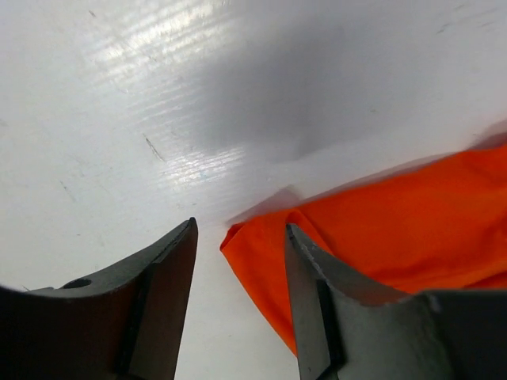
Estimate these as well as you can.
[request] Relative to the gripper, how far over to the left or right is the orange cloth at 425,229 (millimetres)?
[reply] The left-right offset of the orange cloth at 425,229 with respect to the end effector is 121 mm right.
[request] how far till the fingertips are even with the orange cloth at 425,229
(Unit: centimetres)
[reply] The along-axis distance from the fingertips to the orange cloth at 425,229 works out to 3.2 cm.
